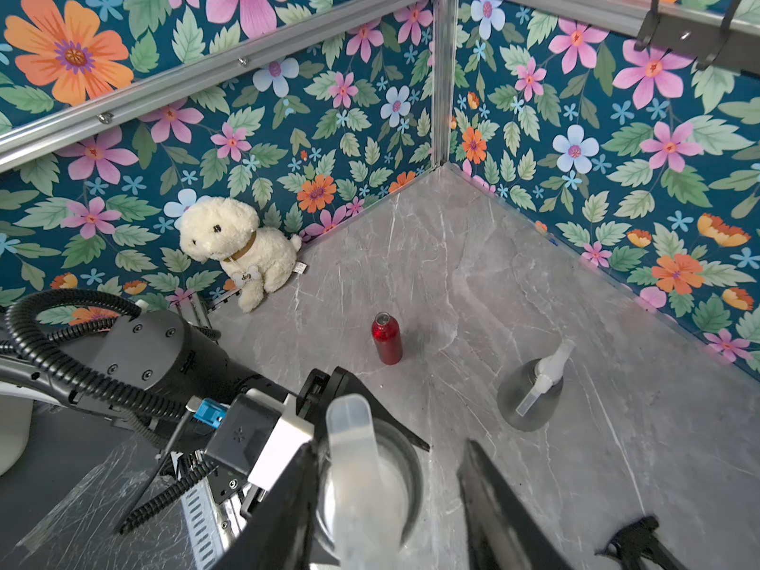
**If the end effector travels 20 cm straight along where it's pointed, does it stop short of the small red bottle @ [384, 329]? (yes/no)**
yes

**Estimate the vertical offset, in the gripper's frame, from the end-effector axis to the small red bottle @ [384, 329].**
down 21.4 cm

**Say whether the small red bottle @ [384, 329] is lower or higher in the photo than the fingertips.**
higher

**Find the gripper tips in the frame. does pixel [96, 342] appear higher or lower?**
higher

